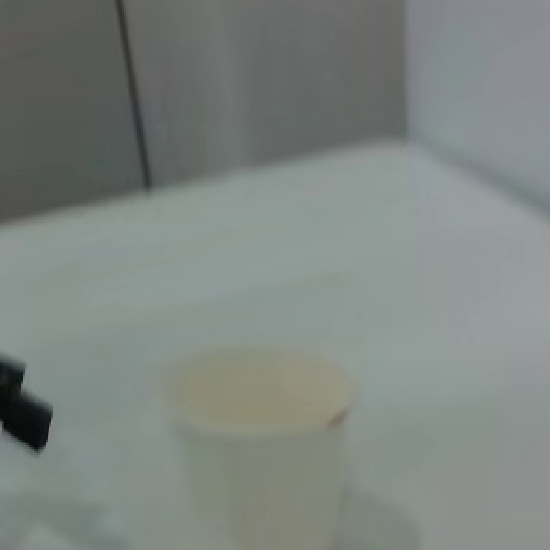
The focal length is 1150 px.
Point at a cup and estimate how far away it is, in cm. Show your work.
Location: (292, 484)
Edges: (185, 471), (343, 471)
Size in pixels = 343 - 185 = 158 px
Actual size ≈ 6.0 cm
Distance from the camera = focal length × actual size / size in pixels = 1150 × 6.0 / 158 = 43.7 cm
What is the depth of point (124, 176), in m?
1.590
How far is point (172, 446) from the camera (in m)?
0.566
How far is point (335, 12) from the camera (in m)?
1.080
